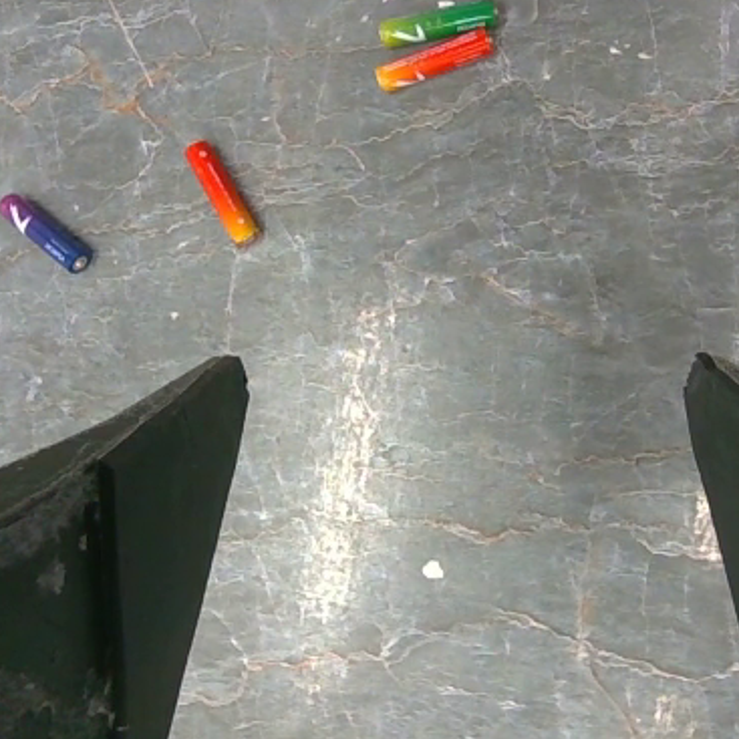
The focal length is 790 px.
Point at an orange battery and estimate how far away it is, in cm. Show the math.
Location: (206, 166)
Edges: (194, 143), (250, 243)
Size in pixels = √((250 - 194)² + (243 - 143)²) = 115 px
Real size ≈ 4.5 cm
Distance = focal length · real size / size in pixels = 790 · 4.5 / 115 = 30.9 cm
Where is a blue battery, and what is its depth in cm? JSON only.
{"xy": [19, 210], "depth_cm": 30.9}
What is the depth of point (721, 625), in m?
0.256
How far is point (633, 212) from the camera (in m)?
0.273
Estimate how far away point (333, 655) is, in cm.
27.9
